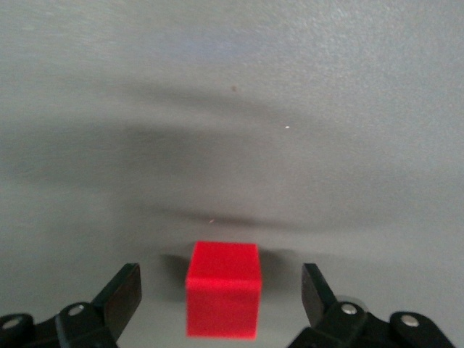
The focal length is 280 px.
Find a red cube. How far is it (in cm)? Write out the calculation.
Location: (222, 299)
Opposite edges: (185, 288), (260, 292)
Span in pixels = √((260 − 185)² + (292 − 288)²) = 75 px
Real span ≈ 3.4 cm
Depth = focal length × real span / span in pixels = 280 × 3.4 / 75 = 12.7 cm
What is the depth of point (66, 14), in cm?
13.2
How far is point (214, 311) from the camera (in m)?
0.129
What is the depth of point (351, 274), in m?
0.171
